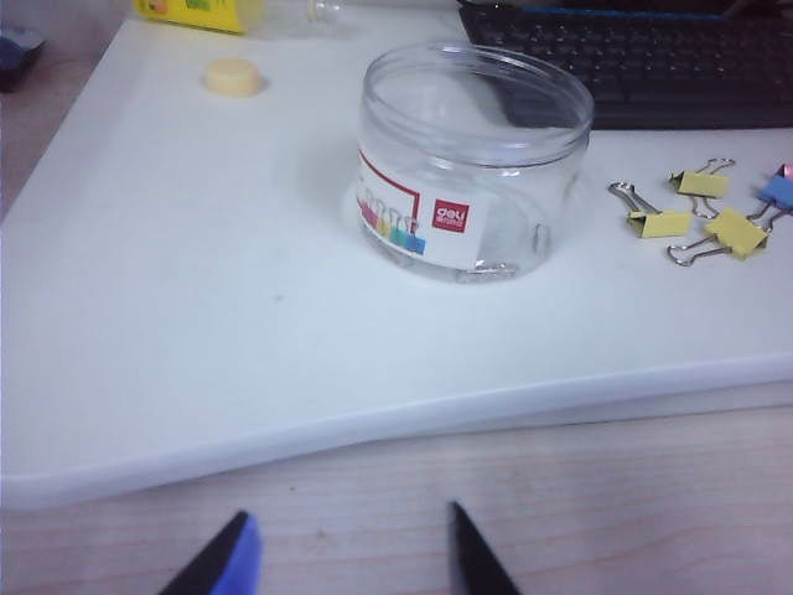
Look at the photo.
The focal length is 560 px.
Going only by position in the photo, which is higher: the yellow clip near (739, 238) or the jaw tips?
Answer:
The yellow clip near (739, 238).
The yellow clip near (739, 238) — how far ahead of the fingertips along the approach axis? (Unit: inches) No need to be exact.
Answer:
Approximately 8 in.
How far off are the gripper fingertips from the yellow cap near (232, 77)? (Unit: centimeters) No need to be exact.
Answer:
Approximately 33 cm.
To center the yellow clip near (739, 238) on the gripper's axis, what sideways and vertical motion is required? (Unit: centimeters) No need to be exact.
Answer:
Right 17 cm, then down 3 cm.
